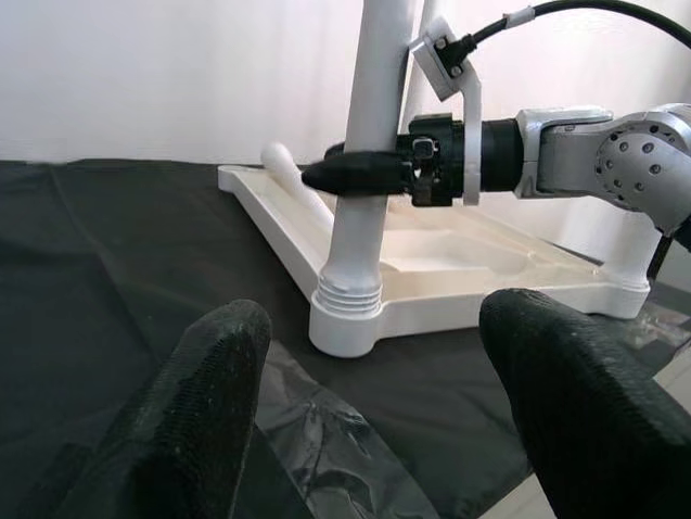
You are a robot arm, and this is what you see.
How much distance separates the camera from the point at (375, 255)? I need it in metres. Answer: 0.326
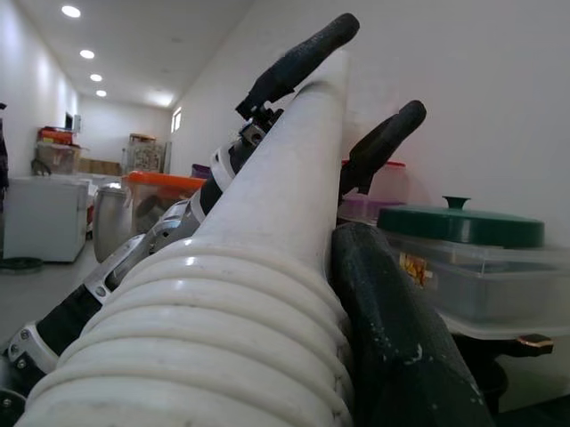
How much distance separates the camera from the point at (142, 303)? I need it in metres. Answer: 0.065
